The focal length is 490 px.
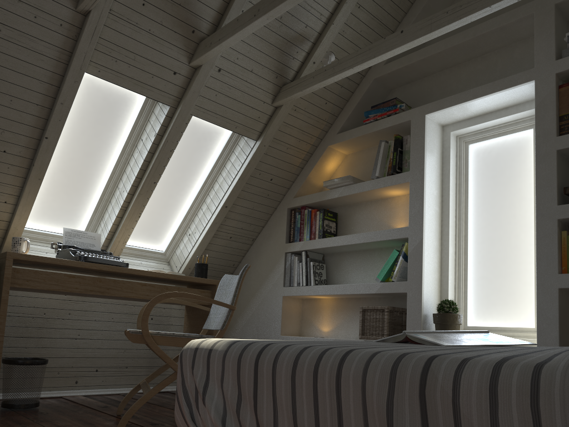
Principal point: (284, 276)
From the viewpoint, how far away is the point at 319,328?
11.6 feet

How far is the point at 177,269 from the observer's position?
3707mm

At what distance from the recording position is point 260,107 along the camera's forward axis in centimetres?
302

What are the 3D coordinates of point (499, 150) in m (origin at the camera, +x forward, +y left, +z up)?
(2.87, -1.27, 0.74)

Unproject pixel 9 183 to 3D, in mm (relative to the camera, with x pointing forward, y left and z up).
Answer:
(2638, 1483, 503)

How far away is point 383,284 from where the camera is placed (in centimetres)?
292

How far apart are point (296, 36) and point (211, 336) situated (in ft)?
5.86

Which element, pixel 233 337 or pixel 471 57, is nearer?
pixel 471 57

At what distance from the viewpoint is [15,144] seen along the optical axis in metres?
2.51

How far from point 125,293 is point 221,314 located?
78cm

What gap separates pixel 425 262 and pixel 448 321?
1.19 ft

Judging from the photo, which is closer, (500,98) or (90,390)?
(500,98)

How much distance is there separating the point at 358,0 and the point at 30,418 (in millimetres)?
2845

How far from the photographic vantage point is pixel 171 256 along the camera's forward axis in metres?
3.78

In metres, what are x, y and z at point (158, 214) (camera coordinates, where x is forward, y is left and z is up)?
(3.56, 0.92, 0.45)

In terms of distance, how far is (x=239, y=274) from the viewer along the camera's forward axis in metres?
2.32

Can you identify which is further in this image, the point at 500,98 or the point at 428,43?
the point at 428,43

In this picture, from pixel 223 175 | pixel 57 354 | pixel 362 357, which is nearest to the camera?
pixel 362 357

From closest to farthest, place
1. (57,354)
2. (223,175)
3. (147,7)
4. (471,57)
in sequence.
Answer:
1. (147,7)
2. (471,57)
3. (57,354)
4. (223,175)

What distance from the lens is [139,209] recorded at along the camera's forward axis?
309cm

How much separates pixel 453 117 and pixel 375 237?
2.69 feet

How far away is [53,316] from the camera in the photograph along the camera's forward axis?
10.2 feet

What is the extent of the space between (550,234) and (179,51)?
6.76 ft
